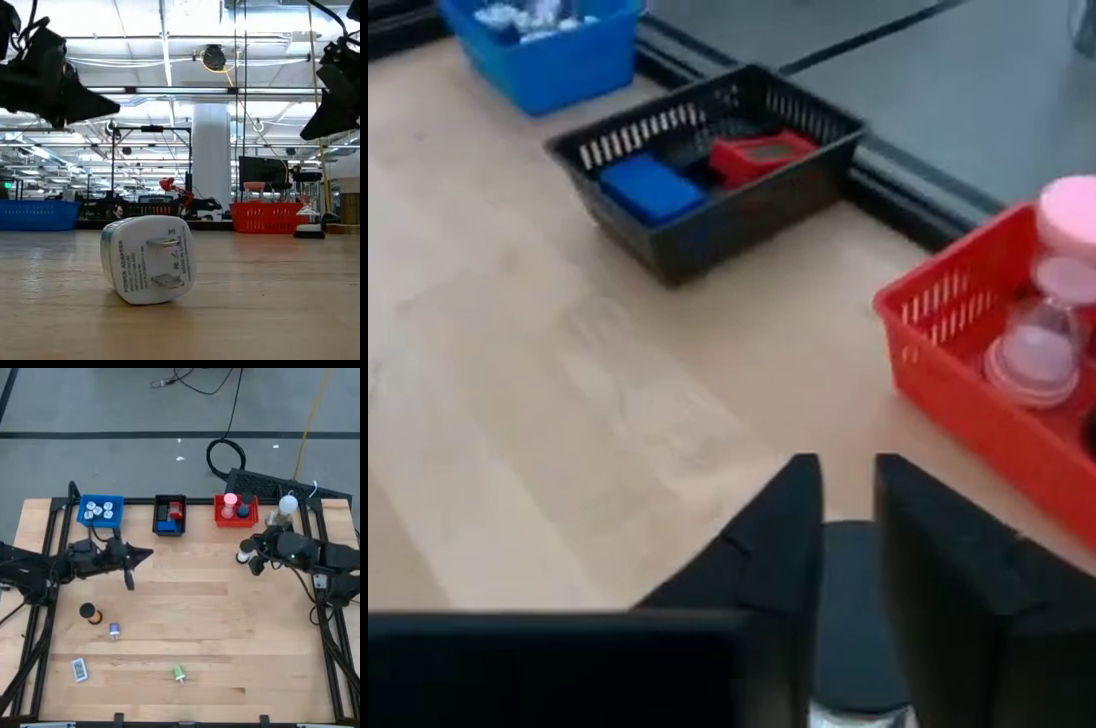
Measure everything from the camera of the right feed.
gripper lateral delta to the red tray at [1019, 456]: right 0.09 m
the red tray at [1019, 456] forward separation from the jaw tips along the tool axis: 0.14 m
